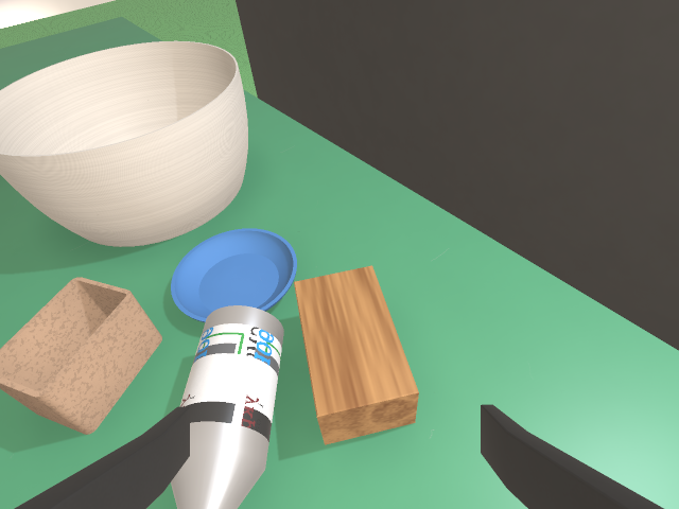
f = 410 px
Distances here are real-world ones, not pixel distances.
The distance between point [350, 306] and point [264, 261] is 13.1 centimetres.
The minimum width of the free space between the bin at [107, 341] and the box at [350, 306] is 11.6 centimetres.
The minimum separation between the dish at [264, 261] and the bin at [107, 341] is 2.2 centimetres.
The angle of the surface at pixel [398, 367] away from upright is 90°.
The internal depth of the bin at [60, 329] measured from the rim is 5.5 centimetres.
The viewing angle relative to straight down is 45°.
